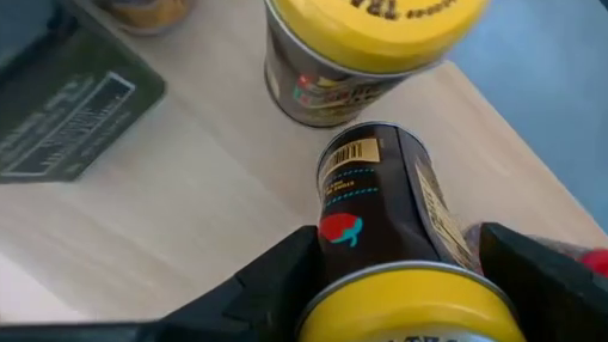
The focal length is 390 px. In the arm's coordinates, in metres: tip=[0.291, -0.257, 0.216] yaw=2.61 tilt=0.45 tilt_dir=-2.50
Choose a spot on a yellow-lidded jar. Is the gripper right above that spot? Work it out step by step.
Yellow-lidded jar: pixel (388, 267)
Spot straight below the gripper: (401, 248)
Offset right in the image ≈ -0.013 m
Offset up in the image ≈ 0.000 m
Image right, in the arm's axes = (cos(yaw), sin(yaw)) = (cos(2.61), sin(2.61)) = (-0.862, 0.507)
Image up, in the arm's axes = (-sin(yaw), cos(yaw)) = (-0.507, -0.862)
Move = offset right × image right + offset up × image up = -0.013 × (-0.862, 0.507) + 0.000 × (-0.507, -0.862) = (0.011, -0.007) m
Goal = tip + move = (0.291, -0.257) + (0.011, -0.007) = (0.302, -0.264) m
Length of the move = √(0.011² + (-0.007)²) = 0.013 m
Lined up (within 0.02 m)? 0.013 < 0.02, so yes
